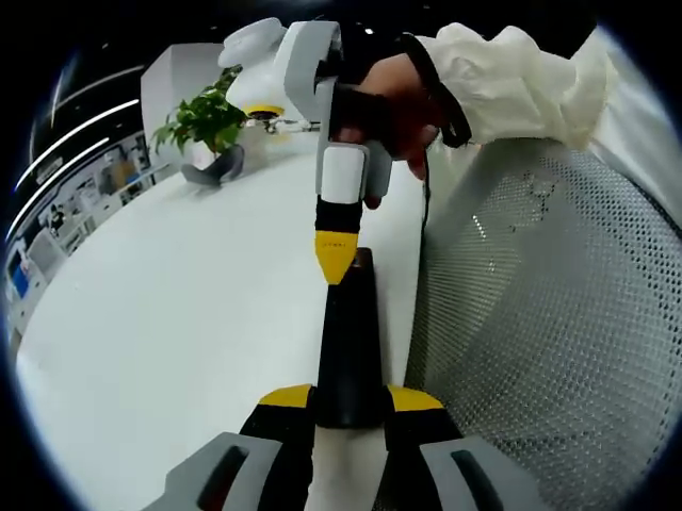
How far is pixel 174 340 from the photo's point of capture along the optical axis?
5.68 inches

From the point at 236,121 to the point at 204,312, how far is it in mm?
511

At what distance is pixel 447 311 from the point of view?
168mm

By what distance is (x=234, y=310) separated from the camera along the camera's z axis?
0.173 metres

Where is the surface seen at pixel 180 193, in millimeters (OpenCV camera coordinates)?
(-483, -228, 466)

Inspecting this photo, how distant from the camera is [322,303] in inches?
7.05

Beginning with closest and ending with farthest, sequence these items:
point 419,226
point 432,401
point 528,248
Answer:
point 432,401 < point 528,248 < point 419,226

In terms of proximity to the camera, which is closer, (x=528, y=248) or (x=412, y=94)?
(x=412, y=94)

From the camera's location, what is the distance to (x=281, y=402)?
8.1 cm

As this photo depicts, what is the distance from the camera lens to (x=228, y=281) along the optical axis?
0.199 metres

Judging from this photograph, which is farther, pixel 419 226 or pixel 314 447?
pixel 419 226

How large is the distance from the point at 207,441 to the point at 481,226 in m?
0.258

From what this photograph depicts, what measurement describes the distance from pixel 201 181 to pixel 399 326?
495 mm

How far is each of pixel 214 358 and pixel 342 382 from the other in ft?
0.329

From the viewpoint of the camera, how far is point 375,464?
90mm

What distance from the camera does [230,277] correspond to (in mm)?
204

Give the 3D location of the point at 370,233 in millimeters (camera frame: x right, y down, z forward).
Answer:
(20, -47, 258)

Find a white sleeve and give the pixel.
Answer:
(512, 80)
